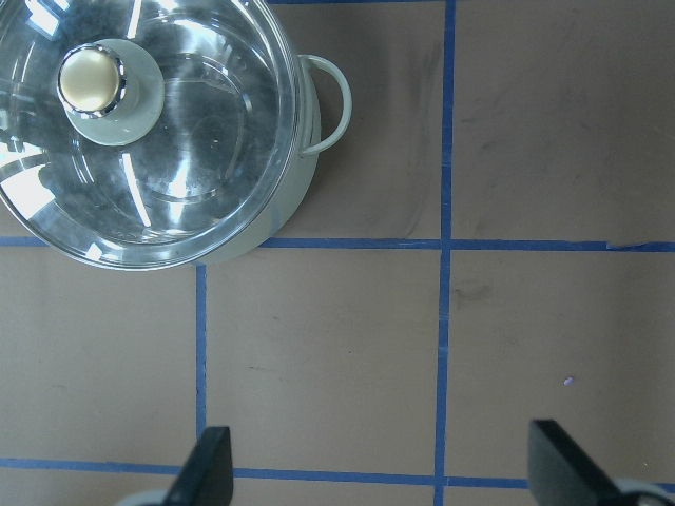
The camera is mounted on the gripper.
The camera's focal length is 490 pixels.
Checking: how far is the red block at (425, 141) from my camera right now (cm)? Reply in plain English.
This image doesn't seem to have a red block in it.
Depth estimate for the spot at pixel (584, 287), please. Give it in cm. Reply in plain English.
The spot at pixel (584, 287) sits about 47.0cm away.
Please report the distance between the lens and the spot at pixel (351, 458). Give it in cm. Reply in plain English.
Maybe 49.4cm.
